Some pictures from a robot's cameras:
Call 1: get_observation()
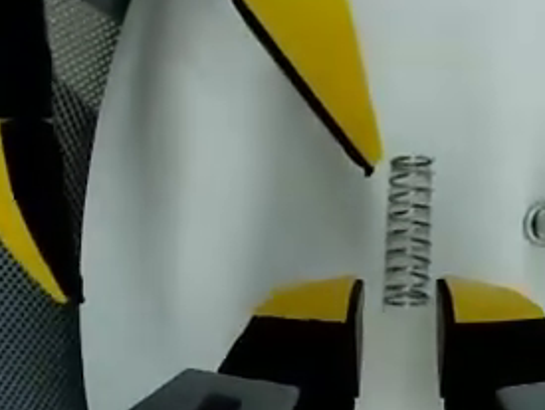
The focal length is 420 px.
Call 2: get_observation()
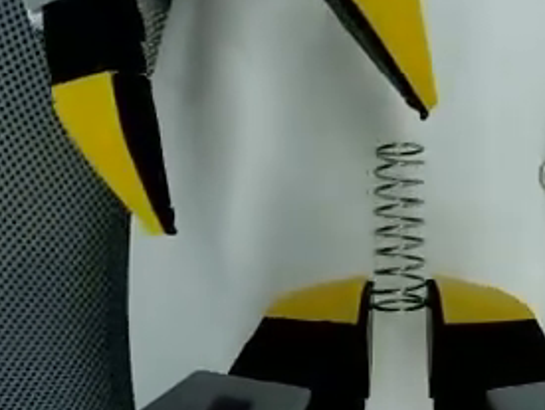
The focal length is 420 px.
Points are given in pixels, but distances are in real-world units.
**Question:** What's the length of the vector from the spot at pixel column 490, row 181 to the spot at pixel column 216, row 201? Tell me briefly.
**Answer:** 118 mm

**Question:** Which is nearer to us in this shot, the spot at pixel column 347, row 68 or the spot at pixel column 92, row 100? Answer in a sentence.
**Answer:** The spot at pixel column 92, row 100 is closest.

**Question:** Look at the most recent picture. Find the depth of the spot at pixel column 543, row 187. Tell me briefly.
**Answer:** Estimated at 147 mm.

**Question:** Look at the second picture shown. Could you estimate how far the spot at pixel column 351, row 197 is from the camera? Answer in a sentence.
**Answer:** I'd say 171 mm.

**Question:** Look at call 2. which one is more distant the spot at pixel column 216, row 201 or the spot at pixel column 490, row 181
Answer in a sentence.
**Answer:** My answer is the spot at pixel column 216, row 201.

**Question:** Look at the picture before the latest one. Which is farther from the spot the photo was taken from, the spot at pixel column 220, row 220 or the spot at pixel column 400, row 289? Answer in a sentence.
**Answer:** The spot at pixel column 220, row 220 is the farther one.

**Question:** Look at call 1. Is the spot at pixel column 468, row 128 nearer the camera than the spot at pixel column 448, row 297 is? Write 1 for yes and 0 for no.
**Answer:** 0

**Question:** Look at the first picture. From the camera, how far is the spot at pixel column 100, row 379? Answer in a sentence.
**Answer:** It's 176 mm away.

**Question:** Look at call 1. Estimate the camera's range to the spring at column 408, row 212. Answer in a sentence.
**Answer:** It's 139 mm away.

